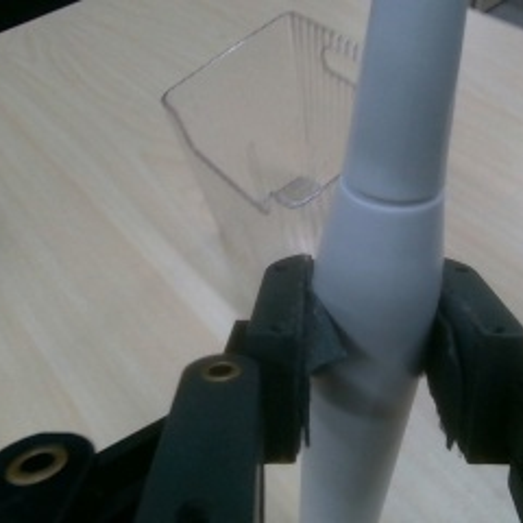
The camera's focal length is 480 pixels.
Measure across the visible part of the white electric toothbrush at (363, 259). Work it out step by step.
True span ~ 2.3 cm
Endpoints: (318, 255), (441, 266)
Span in pixels = sqrt((441 - 318)**2 + (266 - 255)**2) = 123 px
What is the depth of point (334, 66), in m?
0.257
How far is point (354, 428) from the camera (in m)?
0.098
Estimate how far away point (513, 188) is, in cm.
33.5
